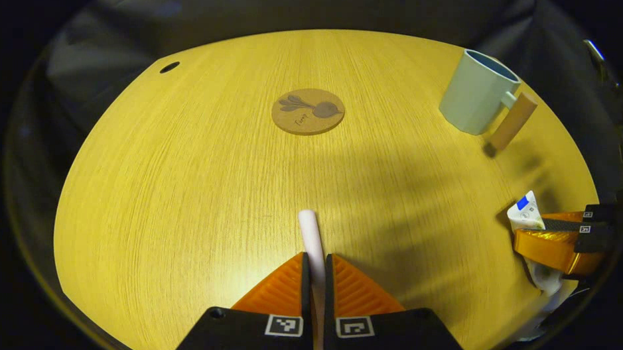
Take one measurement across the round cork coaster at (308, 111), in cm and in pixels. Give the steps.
Real size ~ 7.6 cm
Edge pixels: (271, 112), (344, 112)
Size in the image = 344 - 271 = 73 px
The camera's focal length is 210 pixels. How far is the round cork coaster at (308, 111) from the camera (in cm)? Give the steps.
Distance = focal length * real size / size in the image = 210 * 7.6 / 73 = 21.9 cm
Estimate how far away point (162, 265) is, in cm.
12.4
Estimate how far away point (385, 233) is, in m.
0.145
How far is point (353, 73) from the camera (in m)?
0.270
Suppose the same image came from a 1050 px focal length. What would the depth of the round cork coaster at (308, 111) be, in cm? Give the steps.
Distance = focal length * real size / size in the image = 1050 * 7.6 / 73 = 109.3 cm
